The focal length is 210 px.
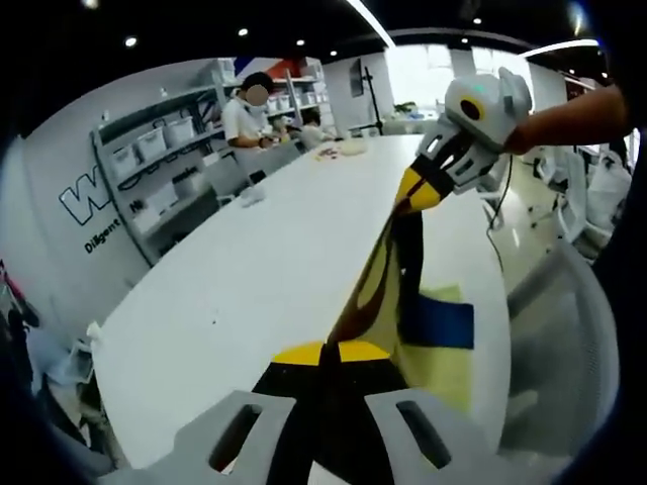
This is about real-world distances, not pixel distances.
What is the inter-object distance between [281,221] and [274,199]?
0.26m

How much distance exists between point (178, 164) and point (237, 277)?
2504mm

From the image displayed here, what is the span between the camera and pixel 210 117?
2.34 m

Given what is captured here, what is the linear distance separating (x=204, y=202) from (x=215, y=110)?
1.41 meters

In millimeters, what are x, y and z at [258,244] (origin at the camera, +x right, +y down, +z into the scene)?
(-221, 6, 660)

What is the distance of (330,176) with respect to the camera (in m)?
1.05

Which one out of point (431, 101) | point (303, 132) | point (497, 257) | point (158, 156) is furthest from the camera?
point (431, 101)

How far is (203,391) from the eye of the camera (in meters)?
0.28

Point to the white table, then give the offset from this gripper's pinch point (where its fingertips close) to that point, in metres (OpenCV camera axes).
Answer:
[243,273], offset (-0.229, 0.035, 0.428)

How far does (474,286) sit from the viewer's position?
0.35 m

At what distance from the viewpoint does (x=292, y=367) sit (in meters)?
0.08

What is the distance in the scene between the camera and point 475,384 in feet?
0.68

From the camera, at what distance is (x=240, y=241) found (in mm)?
704

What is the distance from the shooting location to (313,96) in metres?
3.48

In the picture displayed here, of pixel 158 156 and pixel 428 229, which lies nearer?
pixel 428 229

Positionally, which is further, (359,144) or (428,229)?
(359,144)

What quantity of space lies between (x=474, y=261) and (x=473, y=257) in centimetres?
1.5

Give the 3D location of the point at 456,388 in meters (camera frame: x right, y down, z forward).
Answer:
(0.187, 0.213, 0.215)
